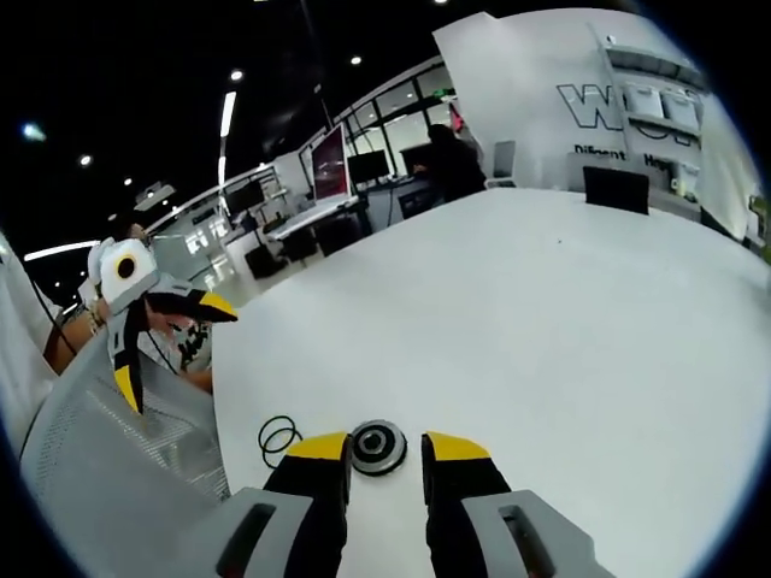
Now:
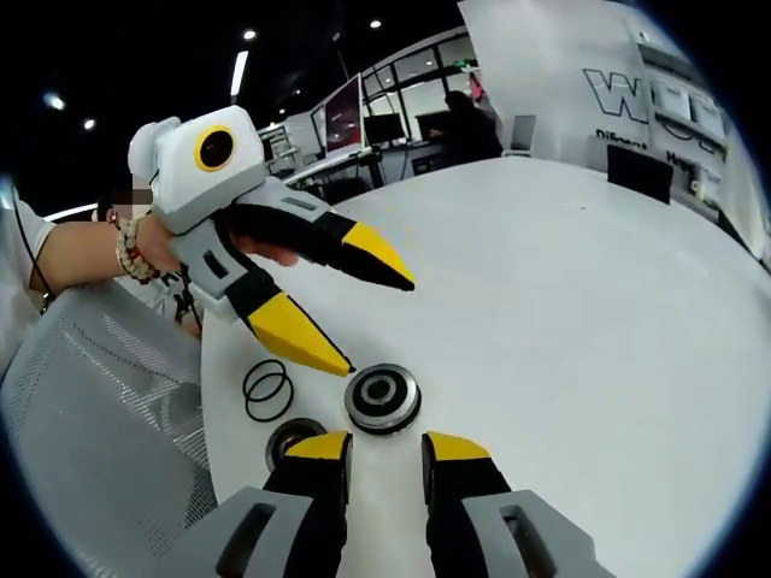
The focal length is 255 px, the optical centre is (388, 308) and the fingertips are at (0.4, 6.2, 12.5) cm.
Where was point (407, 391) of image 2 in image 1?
[395, 442]
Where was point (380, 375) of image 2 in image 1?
[373, 429]
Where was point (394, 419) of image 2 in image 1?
[387, 463]
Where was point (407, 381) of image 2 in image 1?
[395, 434]
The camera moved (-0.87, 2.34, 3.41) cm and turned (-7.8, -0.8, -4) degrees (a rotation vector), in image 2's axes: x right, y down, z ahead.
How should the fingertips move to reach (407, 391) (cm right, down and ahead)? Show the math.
Match in image 1: (395, 442)
Lens distortion: small
Corrected for the turn = (395, 442) rotated by (7.8, 0.8, 4) degrees = (390, 401)
Shift in x = 390 − 407 = -17 px
Pixels from centre = 390 − 388 = 2 px
Depth = (focal length × move right − pixels from centre × move ahead) / shift = (255 × (-0.87) − 2 × 3.41) / (-17) = (-221.85 − 6.82) / (-17) = -228.67 / (-17) = 13.5 cm
Right of the camera ≈ 1.1 cm
Down from the camera ≈ 4.6 cm
Offset = (right, down, depth) − fingertips = (1.1, 4.6, 13.5) − (0.4, 6.2, 12.5) = (0.7, -1.6, 1.0) cm
Between the fingers? maybe
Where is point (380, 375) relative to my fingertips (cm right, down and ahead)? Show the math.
Match in image 1: (373, 429)
Lens distortion: too large to triangulate
Estimated depth ≈ 14.4 cm
Right of the camera = (x − centre x) × depth / focal length = (380 − 388) × 14.4 / 255 = -0.5 cm
Down from the camera = (y − centre y) × depth / focal length = (375 − 308) × 14.4 / 255 = 3.8 cm
Offset = (right, down, depth) − fingertips = (-0.5, 3.8, 14.4) − (0.4, 6.2, 12.5) = (-0.9, -2.4, 1.9) cm
Between the fingers? no
